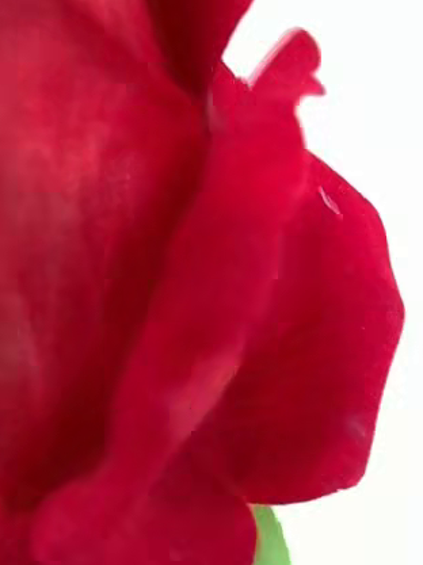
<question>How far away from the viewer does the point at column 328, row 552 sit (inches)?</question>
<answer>11.0 in</answer>
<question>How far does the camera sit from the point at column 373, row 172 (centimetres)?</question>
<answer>24.1 cm</answer>
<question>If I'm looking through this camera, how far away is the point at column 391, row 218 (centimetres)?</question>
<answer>24.6 cm</answer>
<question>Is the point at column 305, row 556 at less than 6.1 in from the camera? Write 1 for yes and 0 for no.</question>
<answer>0</answer>
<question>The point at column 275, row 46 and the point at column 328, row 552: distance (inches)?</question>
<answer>9.7 in</answer>
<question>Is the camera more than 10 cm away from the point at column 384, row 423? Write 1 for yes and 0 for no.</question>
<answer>1</answer>
